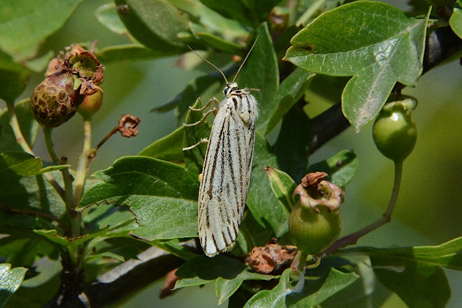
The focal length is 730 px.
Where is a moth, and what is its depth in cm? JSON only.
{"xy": [226, 166], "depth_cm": 9.1}
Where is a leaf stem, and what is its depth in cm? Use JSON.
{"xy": [80, 176], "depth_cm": 9.0}
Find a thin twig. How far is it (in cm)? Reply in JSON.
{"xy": [377, 223], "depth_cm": 8.4}
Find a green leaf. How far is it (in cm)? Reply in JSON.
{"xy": [150, 196], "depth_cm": 8.2}
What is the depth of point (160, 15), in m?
0.099
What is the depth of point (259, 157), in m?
0.090
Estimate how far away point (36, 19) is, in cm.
6.5
